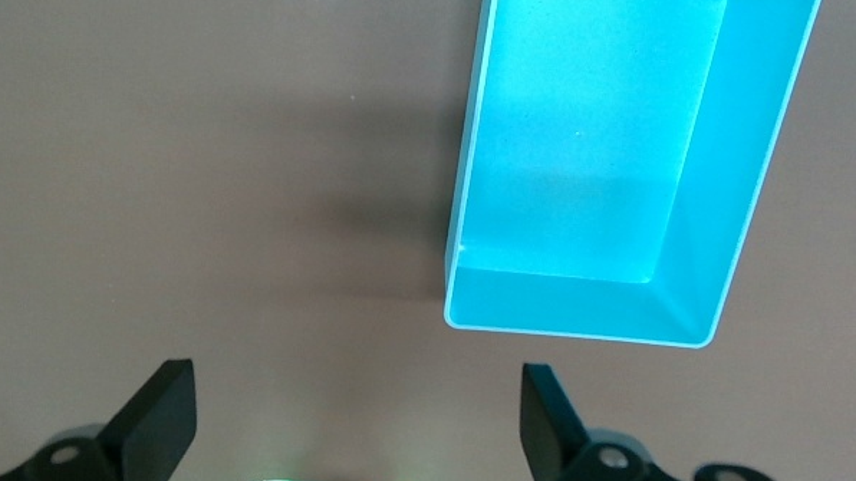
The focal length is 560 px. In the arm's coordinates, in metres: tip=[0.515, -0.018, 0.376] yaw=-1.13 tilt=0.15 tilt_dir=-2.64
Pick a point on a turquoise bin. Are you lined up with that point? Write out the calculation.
Turquoise bin: pixel (764, 118)
Spot straight below the gripper: (380, 134)
Gap right in the image ~ 0.306 m
Gap up in the image ~ 0.028 m
Image right, in the arm's axes = (cos(yaw), sin(yaw)) = (cos(-1.13), sin(-1.13)) = (0.427, -0.904)
Image up, in the arm's axes = (-sin(yaw), cos(yaw)) = (0.904, 0.427)
Move = gap right * image right + gap up * image up = 0.306 * (0.427, -0.904) + 0.028 * (0.904, 0.427) = (0.156, -0.265) m
New position = tip + move = (0.515, -0.018) + (0.156, -0.265) = (0.671, -0.283) m
Distance to move = sqrt(0.156**2 + (-0.265)**2) = 0.308 m
Lined up (within 0.02 m)? 0.308 >= 0.02, so no
